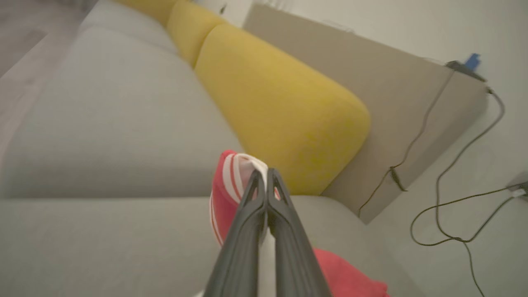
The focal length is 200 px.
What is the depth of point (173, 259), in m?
0.278
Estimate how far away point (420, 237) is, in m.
0.698
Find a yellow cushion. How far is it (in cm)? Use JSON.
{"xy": [298, 119], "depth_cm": 59.5}
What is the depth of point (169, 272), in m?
0.261
